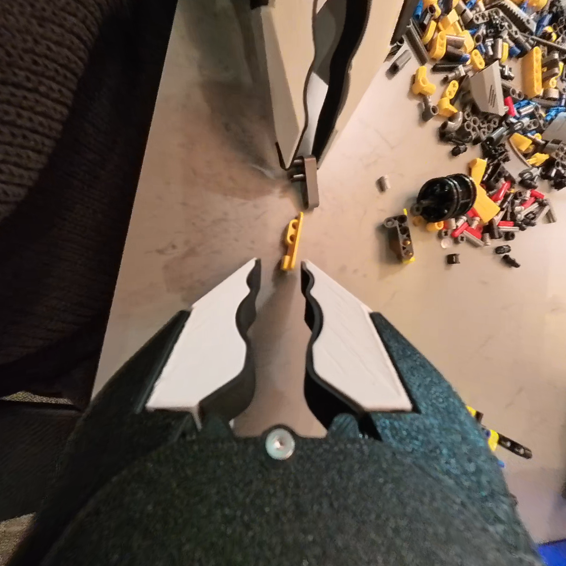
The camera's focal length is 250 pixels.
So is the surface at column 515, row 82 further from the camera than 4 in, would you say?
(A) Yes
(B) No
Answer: A
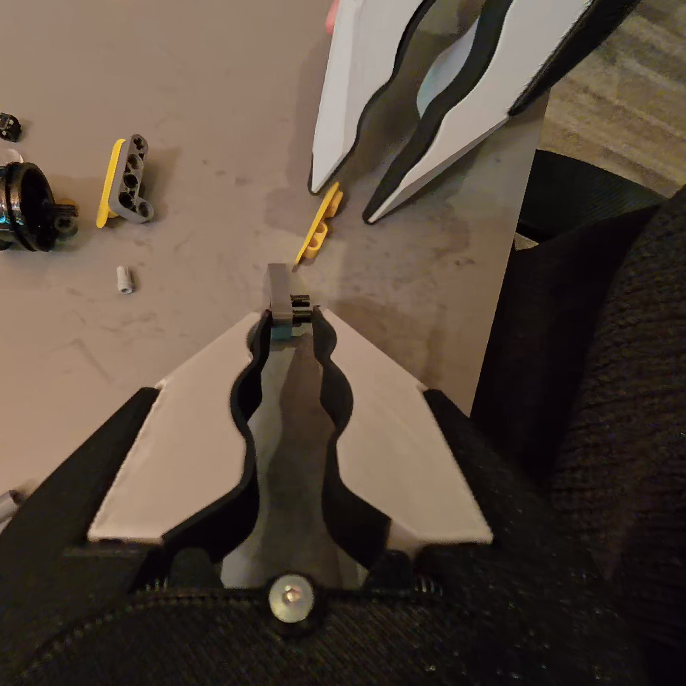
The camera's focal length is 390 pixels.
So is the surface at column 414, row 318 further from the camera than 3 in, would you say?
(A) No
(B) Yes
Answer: B
